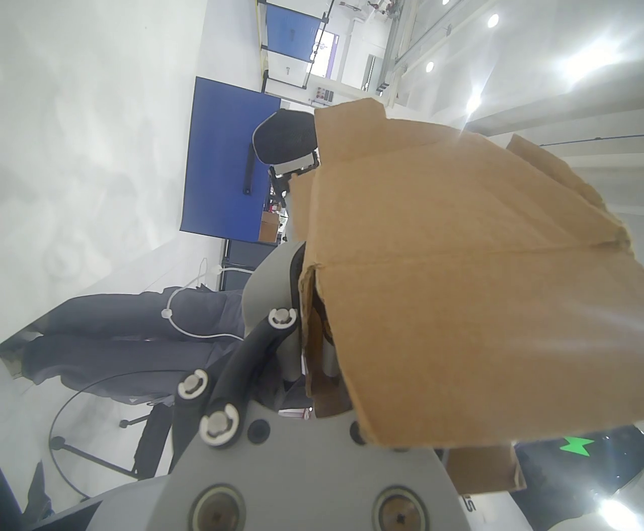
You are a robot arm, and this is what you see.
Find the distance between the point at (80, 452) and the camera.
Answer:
106.2 centimeters.
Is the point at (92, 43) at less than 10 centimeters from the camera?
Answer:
No.
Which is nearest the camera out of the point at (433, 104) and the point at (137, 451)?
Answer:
The point at (137, 451).
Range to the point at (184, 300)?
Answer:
88.6 centimeters.
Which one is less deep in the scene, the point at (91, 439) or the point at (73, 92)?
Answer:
The point at (73, 92).
